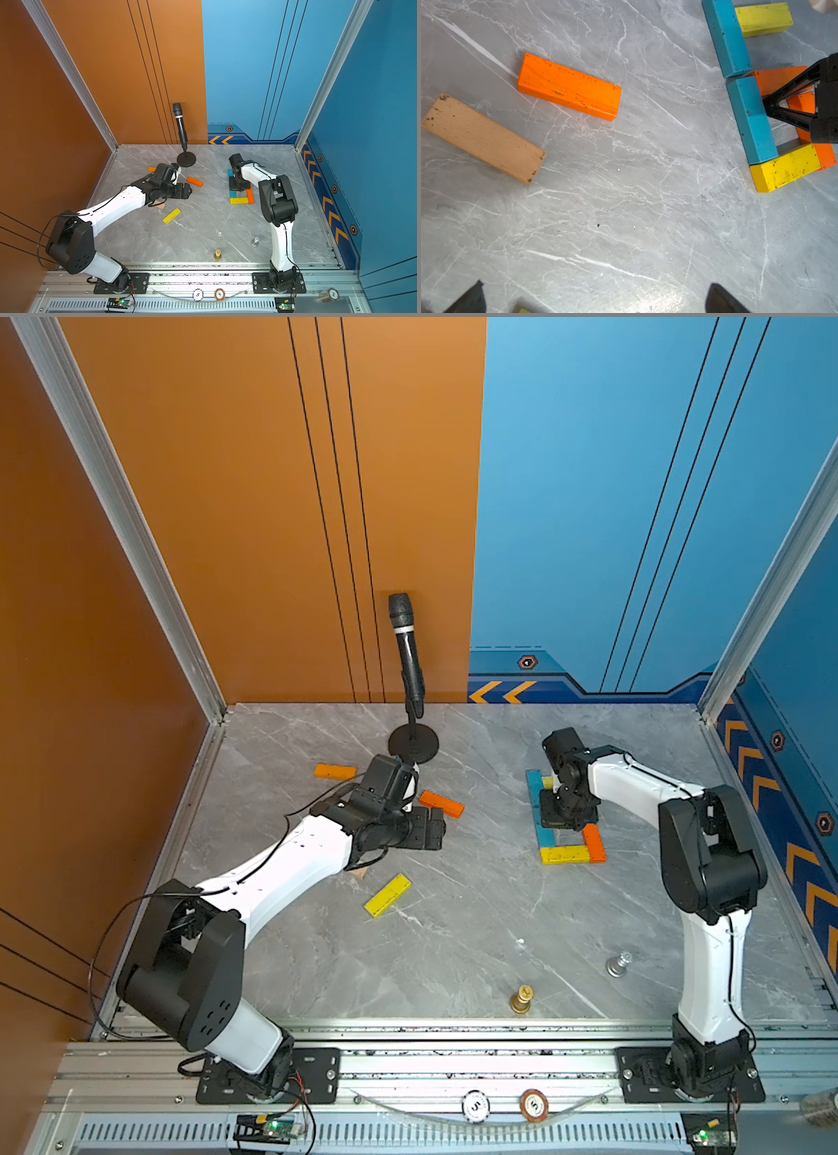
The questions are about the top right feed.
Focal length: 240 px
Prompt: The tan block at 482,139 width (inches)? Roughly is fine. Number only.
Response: 1

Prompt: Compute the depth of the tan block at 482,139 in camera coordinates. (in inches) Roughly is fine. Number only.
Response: 7

